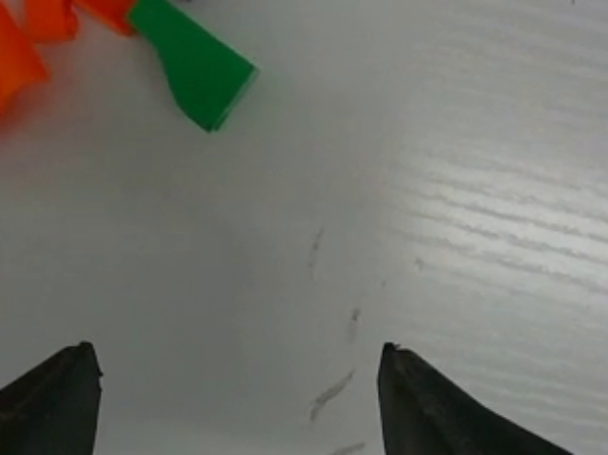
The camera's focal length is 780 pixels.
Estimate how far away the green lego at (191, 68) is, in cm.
18.5
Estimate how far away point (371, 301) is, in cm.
20.6
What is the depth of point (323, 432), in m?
0.213
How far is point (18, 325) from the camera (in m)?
0.212
